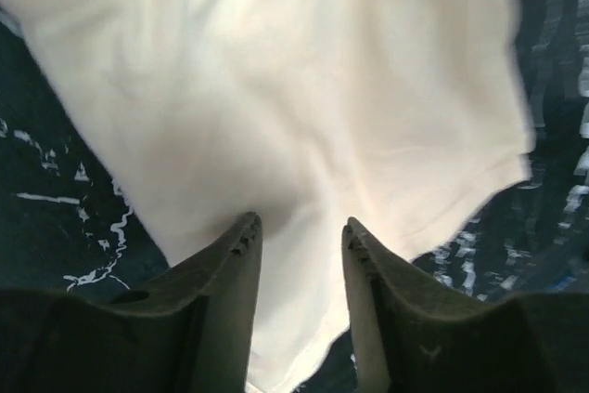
Measured from the fingertips, the beige fabric at pixel [285, 79] is 5.2 centimetres away.
